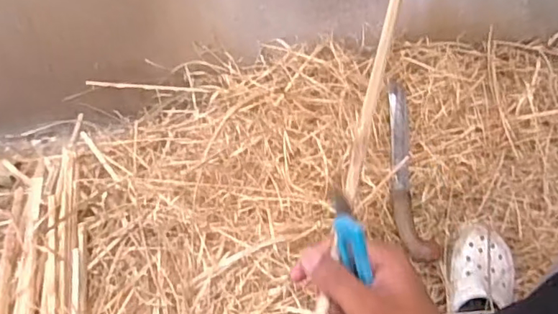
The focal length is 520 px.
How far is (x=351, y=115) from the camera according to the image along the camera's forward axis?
96.5 cm

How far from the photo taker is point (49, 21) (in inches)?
39.67

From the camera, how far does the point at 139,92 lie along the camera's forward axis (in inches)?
45.09

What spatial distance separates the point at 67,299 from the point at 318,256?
0.681 meters

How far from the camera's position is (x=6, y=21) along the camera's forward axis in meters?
1.001

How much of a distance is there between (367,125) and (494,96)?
2.394ft

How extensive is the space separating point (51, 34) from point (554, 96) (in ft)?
3.356

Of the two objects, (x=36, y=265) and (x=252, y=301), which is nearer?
(x=252, y=301)

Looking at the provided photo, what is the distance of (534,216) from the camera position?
931 mm

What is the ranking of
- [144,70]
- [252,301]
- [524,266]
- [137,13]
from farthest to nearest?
[144,70], [137,13], [524,266], [252,301]

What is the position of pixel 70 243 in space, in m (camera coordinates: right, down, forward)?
(-0.377, 0.156, 0.948)

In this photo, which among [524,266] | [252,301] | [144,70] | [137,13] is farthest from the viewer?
[144,70]

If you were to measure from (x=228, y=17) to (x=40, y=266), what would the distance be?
56.9cm

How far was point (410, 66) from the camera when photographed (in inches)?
41.33

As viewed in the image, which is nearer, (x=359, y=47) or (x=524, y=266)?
(x=524, y=266)

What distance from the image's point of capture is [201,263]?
2.884 feet

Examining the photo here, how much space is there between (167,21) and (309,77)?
0.297 m

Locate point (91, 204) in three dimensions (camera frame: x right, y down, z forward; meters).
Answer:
(-0.354, 0.090, 0.992)

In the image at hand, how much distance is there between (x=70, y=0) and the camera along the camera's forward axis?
97.5 cm

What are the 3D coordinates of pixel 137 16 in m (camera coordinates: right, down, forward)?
(-0.270, -0.268, 1.002)

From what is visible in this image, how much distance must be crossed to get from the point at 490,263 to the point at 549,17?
0.568 metres

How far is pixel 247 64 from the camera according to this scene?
1.084m

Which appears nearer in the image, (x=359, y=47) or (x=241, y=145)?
(x=241, y=145)
